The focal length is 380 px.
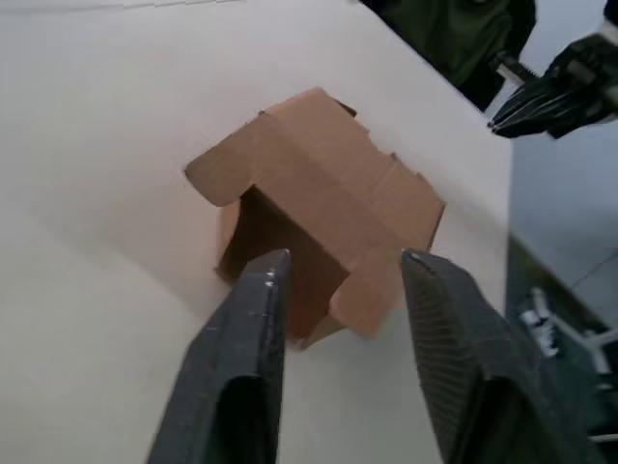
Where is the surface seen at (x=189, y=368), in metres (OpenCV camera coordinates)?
(-0.019, 0.022, 0.061)

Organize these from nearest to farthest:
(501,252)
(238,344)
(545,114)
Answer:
(238,344), (545,114), (501,252)

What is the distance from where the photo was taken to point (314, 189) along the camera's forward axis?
17.1cm

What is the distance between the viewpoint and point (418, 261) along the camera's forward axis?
0.278 feet

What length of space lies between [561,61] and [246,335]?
303 millimetres

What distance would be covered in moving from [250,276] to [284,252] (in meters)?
0.018

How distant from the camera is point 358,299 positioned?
0.511ft

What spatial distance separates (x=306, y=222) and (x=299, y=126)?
5.7 cm

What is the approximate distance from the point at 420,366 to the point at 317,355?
0.119 metres

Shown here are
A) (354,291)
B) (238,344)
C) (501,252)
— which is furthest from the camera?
(501,252)

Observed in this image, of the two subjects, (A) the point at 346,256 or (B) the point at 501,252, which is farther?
(B) the point at 501,252

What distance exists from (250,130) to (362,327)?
9.7cm

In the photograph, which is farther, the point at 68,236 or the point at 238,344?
the point at 68,236

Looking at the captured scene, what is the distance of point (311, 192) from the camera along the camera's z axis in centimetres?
17.0

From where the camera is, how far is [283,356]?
75 mm

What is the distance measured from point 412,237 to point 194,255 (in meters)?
0.111

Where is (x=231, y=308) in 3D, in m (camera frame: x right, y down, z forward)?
(-0.014, 0.014, 0.069)

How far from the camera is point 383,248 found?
0.173 meters

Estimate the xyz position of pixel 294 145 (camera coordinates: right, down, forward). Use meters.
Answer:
(-0.006, -0.040, 0.179)

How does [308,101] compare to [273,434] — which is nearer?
[273,434]

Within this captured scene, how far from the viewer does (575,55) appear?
252 mm

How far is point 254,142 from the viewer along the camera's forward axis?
168mm

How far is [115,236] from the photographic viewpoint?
0.180 m
